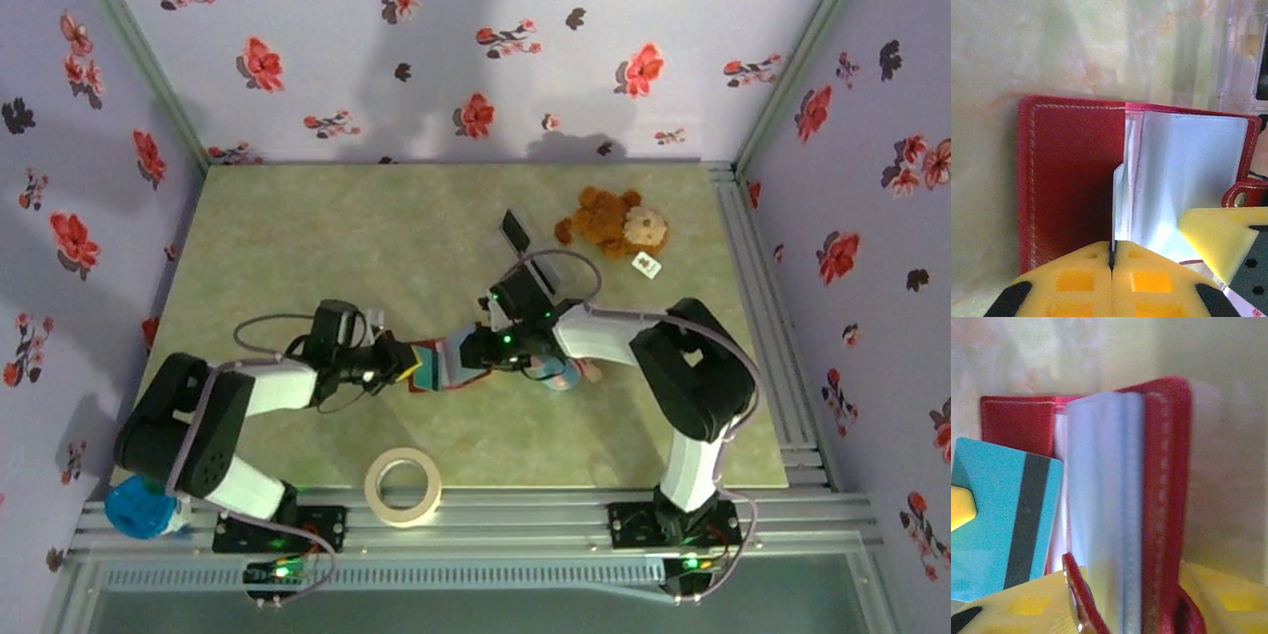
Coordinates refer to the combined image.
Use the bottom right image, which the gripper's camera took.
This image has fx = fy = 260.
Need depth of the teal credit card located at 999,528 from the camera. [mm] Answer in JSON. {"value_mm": 132}
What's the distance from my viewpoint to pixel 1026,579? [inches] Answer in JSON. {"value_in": 5.3}
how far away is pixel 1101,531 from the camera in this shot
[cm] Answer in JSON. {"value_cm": 8.4}
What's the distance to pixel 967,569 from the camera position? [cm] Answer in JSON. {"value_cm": 13.6}
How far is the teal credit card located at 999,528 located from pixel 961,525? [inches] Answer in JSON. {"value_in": 0.7}
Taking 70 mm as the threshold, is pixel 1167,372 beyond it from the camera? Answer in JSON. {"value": true}
